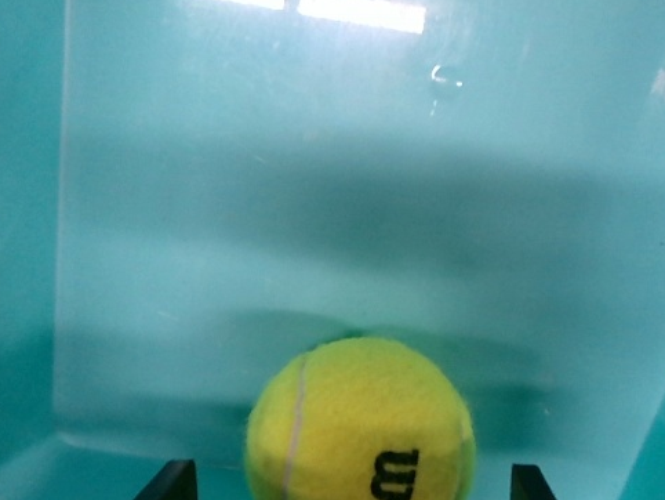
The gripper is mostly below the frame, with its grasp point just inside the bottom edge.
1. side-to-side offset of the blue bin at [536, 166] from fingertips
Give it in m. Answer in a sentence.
Measured sideways from the fingers, the position of the blue bin at [536, 166] is 0.057 metres right.
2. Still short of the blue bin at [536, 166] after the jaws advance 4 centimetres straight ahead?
nope
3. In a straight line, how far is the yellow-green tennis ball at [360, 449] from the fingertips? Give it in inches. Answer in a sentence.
Right now, the yellow-green tennis ball at [360, 449] is 1.1 inches from the gripper tips.
